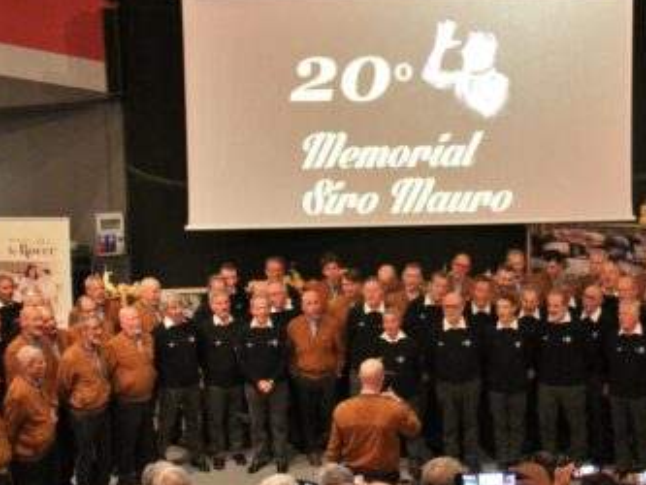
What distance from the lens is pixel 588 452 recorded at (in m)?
8.07

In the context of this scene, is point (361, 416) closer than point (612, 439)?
Yes

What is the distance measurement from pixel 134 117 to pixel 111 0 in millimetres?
1117

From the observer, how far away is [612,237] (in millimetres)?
9956

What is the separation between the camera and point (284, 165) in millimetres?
9908

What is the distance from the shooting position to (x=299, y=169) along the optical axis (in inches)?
390

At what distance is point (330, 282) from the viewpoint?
29.4ft

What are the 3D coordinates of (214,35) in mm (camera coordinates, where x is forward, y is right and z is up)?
(9784, -952, 1829)

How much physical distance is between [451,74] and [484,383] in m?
3.11

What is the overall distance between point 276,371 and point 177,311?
0.83m

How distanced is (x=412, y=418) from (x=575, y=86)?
4338 mm

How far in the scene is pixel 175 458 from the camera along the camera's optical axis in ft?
27.4

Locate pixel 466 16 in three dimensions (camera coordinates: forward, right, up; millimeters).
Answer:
(9643, 1278, 2011)

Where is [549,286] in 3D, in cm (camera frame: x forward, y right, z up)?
(905, 190, -37)

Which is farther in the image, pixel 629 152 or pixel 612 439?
pixel 629 152

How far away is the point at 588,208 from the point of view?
993 centimetres

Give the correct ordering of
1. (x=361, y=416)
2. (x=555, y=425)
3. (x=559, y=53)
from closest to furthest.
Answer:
1. (x=361, y=416)
2. (x=555, y=425)
3. (x=559, y=53)

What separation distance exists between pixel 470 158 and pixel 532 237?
109 cm

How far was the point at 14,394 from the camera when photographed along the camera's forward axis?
654 cm

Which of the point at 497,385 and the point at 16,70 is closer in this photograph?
the point at 497,385

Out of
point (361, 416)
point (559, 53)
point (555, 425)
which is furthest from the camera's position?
point (559, 53)

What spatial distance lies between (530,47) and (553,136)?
84 centimetres

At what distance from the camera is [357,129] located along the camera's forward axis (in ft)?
32.3
